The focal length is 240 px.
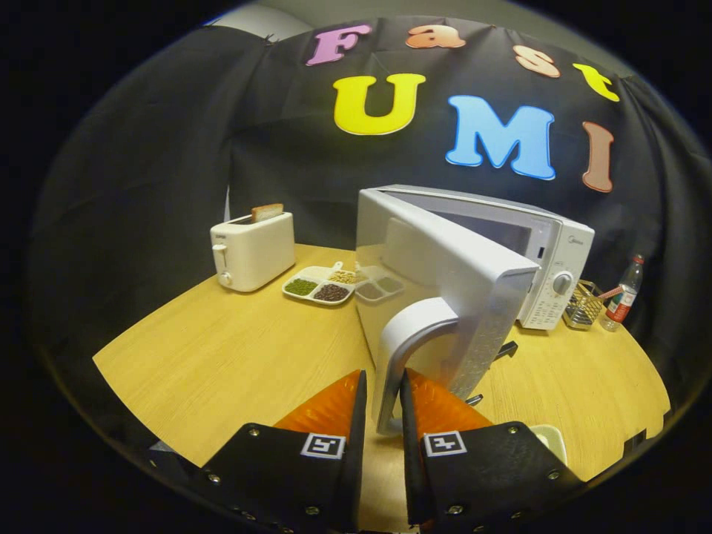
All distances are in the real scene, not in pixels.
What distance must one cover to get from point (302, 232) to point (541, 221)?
0.753 metres

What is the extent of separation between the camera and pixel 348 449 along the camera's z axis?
0.064 meters

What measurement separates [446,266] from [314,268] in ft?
1.780

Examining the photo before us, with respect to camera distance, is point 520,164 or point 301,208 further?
point 301,208

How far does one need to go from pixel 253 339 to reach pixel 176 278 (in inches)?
24.56

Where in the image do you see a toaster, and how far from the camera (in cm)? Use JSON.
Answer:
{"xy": [252, 251], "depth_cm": 49.2}

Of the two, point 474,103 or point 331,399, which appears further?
point 474,103

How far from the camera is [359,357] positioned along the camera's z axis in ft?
1.102

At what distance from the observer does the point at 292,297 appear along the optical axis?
0.516 m

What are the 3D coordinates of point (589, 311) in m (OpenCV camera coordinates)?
(0.516, 0.110, 0.342)

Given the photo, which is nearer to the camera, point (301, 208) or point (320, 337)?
point (320, 337)

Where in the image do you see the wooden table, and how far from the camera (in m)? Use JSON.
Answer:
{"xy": [228, 356], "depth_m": 0.322}

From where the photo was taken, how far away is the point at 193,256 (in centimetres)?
79.1

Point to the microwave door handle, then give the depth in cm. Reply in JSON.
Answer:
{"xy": [401, 348], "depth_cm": 11.4}

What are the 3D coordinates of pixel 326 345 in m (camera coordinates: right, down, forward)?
(-0.049, 0.141, 0.366)

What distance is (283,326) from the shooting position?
41.1 cm

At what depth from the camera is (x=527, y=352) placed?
1.018ft

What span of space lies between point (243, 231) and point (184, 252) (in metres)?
0.505

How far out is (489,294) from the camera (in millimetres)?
93

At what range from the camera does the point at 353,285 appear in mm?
548
